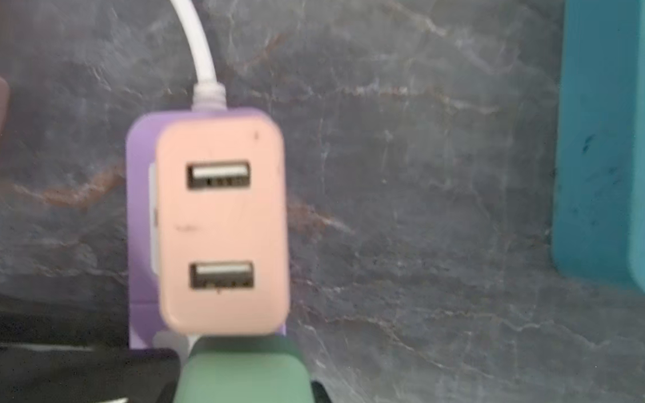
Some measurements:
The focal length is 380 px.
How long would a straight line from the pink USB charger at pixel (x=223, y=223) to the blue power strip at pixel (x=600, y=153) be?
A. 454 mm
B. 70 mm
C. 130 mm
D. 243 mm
C.
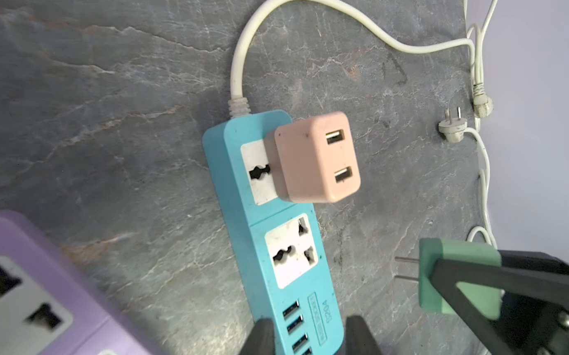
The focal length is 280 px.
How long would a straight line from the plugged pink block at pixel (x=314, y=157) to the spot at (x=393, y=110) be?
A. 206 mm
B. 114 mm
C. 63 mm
A.
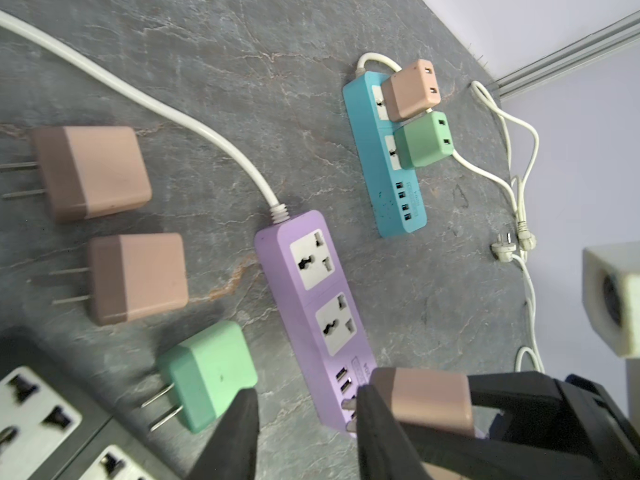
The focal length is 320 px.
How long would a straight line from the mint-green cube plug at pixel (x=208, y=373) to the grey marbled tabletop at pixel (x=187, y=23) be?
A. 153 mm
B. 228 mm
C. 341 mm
B.
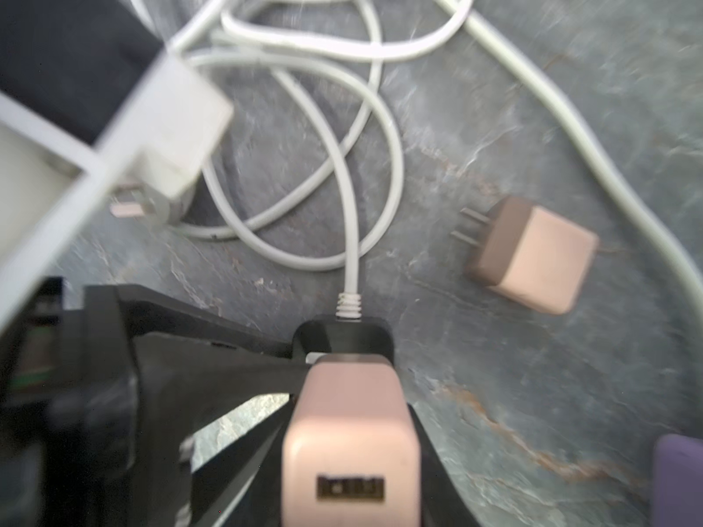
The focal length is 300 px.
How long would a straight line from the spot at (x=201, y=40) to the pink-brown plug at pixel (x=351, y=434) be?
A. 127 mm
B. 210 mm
B.
